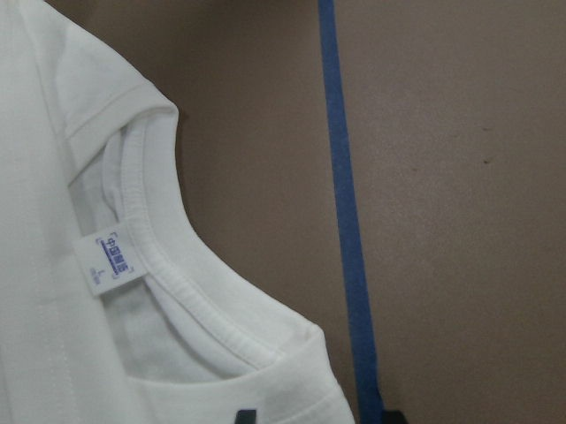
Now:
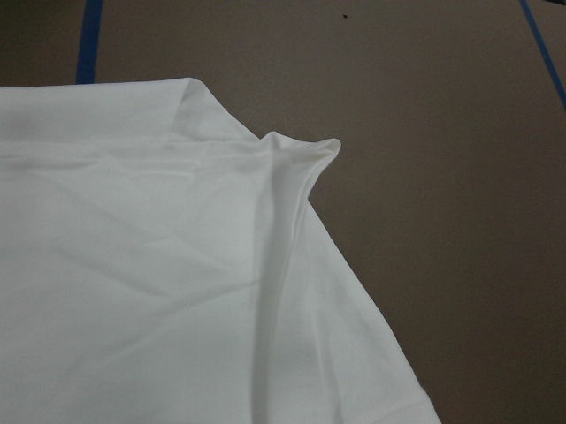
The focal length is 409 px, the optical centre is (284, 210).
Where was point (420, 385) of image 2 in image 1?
out of view
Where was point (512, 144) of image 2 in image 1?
out of view
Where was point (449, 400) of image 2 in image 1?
out of view
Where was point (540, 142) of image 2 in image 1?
out of view
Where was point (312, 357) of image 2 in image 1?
out of view
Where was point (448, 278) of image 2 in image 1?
out of view
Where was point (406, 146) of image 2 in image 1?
out of view
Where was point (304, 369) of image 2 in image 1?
out of view
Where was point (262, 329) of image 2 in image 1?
out of view
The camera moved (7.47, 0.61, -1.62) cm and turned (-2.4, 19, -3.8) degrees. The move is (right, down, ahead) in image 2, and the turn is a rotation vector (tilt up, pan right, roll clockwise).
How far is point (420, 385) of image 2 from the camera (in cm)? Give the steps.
Match in image 1: out of view, so can't triangulate
Depth ≈ 22.6 cm
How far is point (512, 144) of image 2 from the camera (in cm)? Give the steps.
Match in image 1: out of view, so can't triangulate
Depth ≈ 33.2 cm
